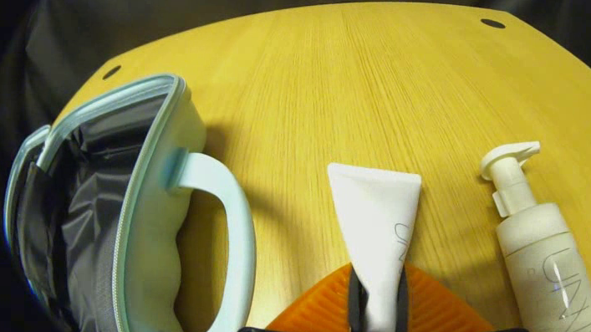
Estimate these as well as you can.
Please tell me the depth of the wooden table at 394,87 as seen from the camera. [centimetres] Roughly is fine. 25 centimetres
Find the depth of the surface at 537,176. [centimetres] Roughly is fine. 15 centimetres
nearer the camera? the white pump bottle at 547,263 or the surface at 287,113 the white pump bottle at 547,263
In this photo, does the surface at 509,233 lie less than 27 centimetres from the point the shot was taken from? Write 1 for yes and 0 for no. 1
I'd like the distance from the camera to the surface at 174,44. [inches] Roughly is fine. 19 inches
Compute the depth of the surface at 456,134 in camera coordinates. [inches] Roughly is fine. 8 inches
